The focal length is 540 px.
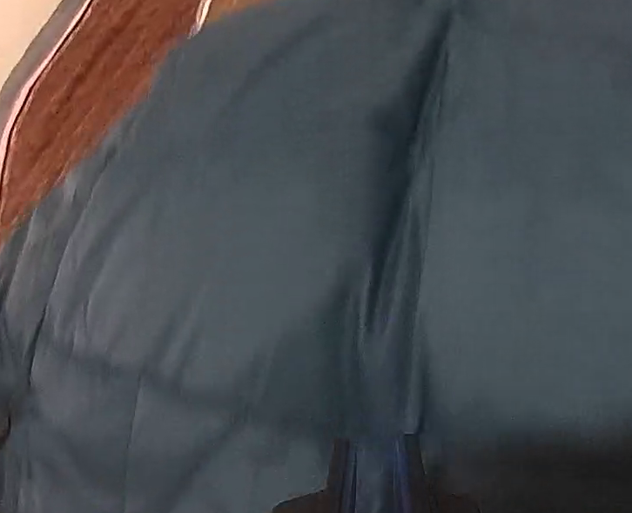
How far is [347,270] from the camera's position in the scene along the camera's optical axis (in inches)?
7.03

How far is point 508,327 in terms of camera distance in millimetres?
139

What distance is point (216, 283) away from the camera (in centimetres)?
20.1

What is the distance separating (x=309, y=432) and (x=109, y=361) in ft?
0.371

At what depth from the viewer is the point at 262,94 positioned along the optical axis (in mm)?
231

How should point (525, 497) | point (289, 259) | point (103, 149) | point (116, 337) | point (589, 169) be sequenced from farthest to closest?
point (103, 149)
point (116, 337)
point (289, 259)
point (589, 169)
point (525, 497)

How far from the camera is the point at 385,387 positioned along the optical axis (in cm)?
15.7

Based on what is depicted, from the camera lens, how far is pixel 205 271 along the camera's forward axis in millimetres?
207

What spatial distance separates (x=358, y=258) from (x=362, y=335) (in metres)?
0.026

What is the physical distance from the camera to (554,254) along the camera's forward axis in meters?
0.141

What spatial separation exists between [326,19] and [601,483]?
0.721 ft

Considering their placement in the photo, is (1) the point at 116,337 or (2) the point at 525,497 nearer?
(2) the point at 525,497

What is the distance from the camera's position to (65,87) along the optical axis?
0.650 meters

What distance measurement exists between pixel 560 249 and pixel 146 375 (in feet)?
0.534

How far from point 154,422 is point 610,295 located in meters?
0.170

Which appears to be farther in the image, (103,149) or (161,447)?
(103,149)

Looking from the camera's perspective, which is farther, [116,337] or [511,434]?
[116,337]

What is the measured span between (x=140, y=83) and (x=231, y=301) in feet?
1.373

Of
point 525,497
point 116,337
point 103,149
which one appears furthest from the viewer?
point 103,149

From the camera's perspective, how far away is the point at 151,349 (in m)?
0.211

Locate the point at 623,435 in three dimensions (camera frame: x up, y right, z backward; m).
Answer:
(-0.042, 0.074, -0.109)

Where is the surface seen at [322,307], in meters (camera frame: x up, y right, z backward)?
(-0.017, 0.002, -0.176)

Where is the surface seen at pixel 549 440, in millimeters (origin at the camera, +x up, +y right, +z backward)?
(-45, 58, -119)
